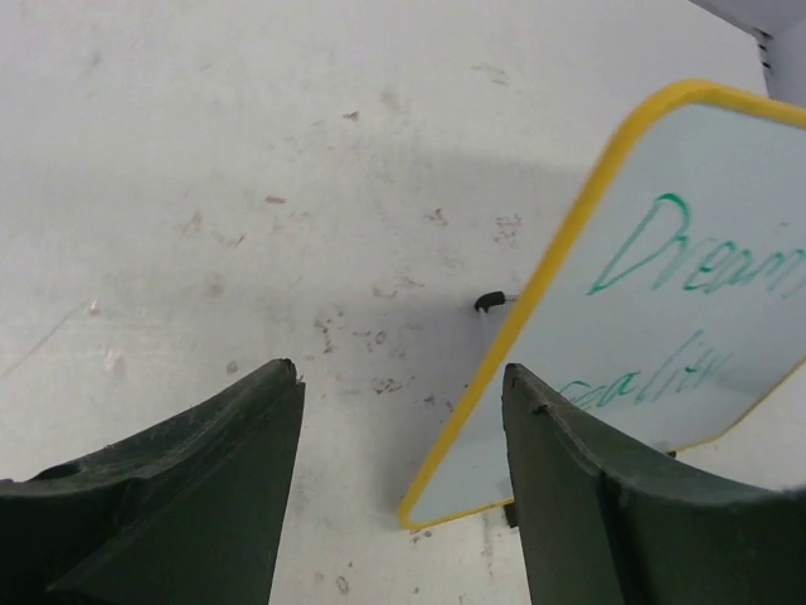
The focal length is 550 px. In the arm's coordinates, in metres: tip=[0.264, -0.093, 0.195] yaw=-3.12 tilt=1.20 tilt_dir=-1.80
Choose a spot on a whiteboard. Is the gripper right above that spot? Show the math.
Whiteboard: at (758, 211)
Where the gripper would land: (227, 404)
Error right in the image ~ 0.170 m
Error up in the image ~ 0.080 m
Image right, in the arm's axes = (cos(yaw), sin(yaw)) = (cos(-3.12), sin(-3.12)) = (-1.000, -0.022)
Image up, in the arm's axes = (-sin(yaw), cos(yaw)) = (0.022, -1.000)
Move = error right * image right + error up * image up = 0.170 * (-1.000, -0.022) + 0.080 * (0.022, -1.000) = (-0.168, -0.084) m
Target = tip + move = (0.264, -0.093) + (-0.168, -0.084) = (0.096, -0.177) m
Length of the move = sqrt((-0.168)**2 + (-0.084)**2) = 0.188 m
Lined up (within 0.02 m)? 0.188 >= 0.02, so no
